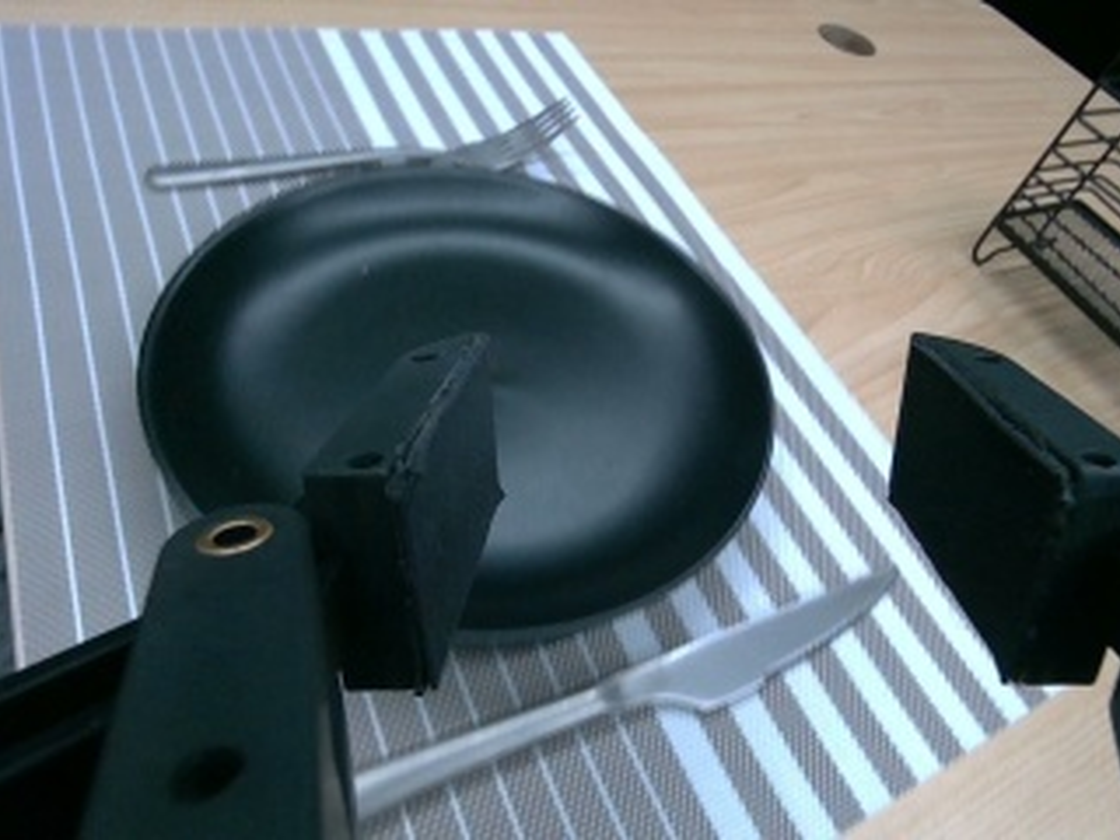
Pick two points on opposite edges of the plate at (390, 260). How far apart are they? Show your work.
True span: about 20.4 cm
Edge pixels: (195, 253), (737, 524)
Span in pixels = sqrt((737 - 195)^2 + (524 - 253)^2) = 606 px
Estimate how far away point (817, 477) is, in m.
0.306
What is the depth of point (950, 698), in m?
0.260
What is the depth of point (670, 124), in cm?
44.6
